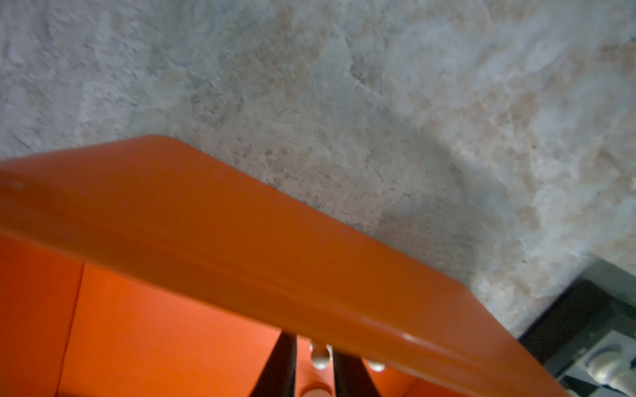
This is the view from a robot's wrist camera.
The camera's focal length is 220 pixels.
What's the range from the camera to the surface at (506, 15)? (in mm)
approximately 78 millimeters
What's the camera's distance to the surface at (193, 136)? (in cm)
approximately 8.4 centimeters
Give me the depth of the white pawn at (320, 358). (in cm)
approximately 9.2 centimeters
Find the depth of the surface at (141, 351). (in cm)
approximately 11.4 centimeters
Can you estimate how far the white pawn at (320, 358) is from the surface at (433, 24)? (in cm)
approximately 12.5 centimeters
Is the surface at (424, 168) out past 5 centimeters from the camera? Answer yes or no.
yes
